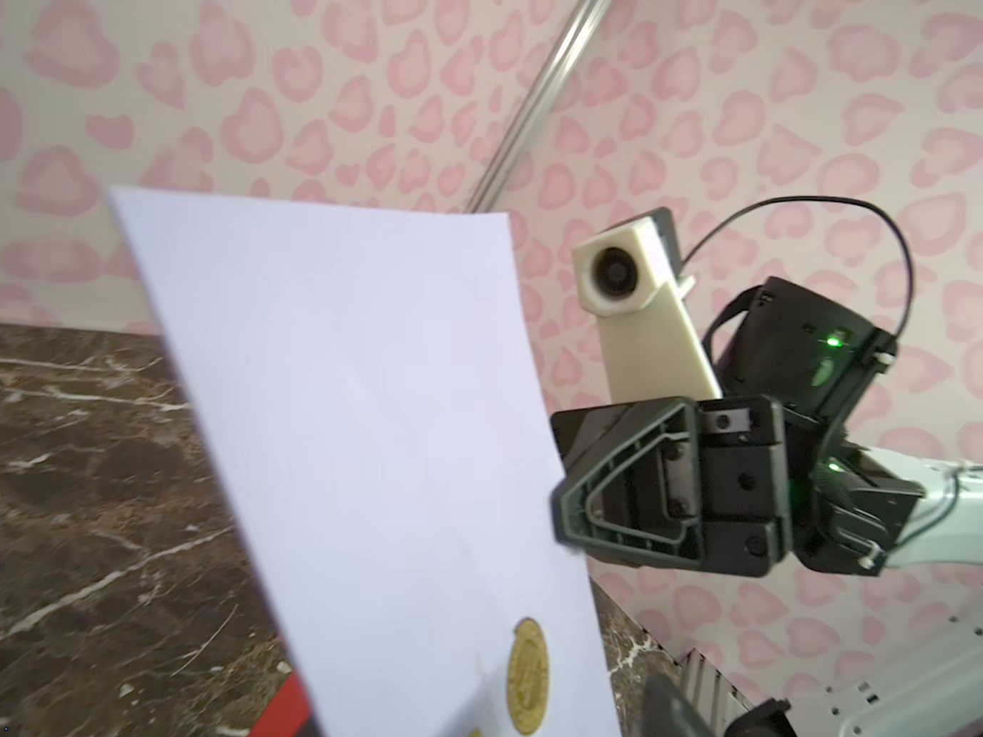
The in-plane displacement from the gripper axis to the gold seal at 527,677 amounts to 0.2 inches to the right and 0.9 inches down.
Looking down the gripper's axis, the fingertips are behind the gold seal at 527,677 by 0.9 inches.
